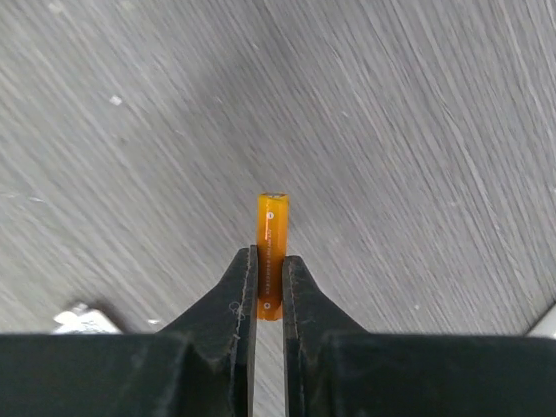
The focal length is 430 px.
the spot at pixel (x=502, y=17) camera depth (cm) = 16.6
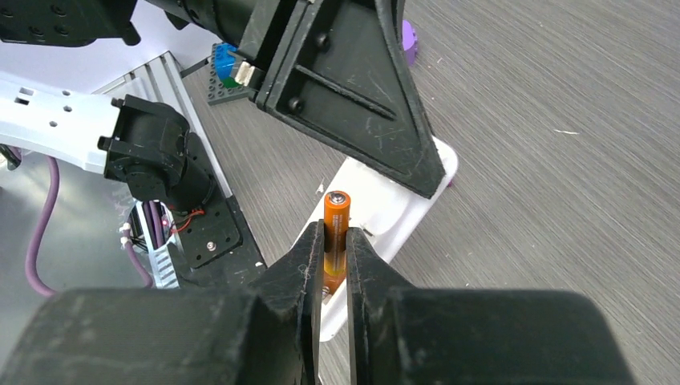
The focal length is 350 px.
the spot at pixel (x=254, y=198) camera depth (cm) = 44.2
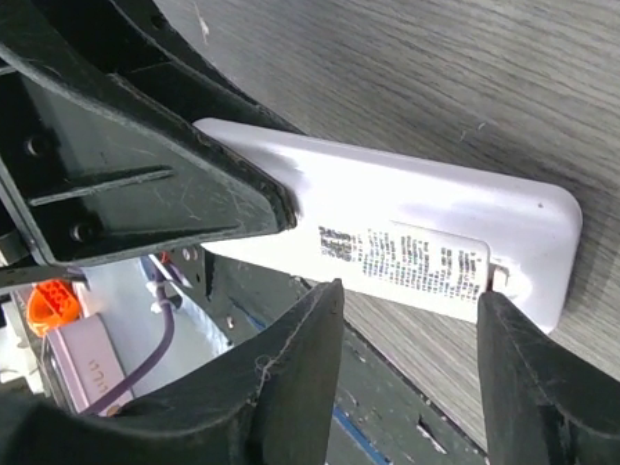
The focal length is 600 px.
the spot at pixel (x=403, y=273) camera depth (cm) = 17.6
